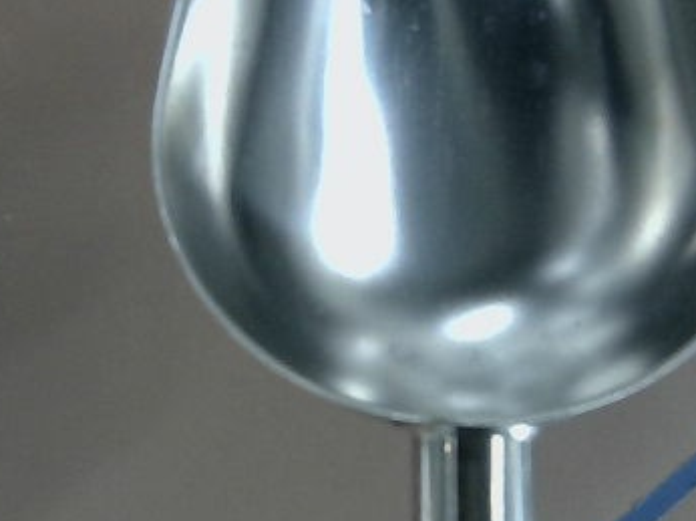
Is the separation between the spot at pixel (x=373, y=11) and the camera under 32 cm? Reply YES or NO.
YES
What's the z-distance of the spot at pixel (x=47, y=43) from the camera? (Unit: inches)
13.7 in
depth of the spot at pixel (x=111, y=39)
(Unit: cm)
34.9 cm
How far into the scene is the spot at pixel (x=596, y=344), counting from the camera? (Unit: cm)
14.6 cm
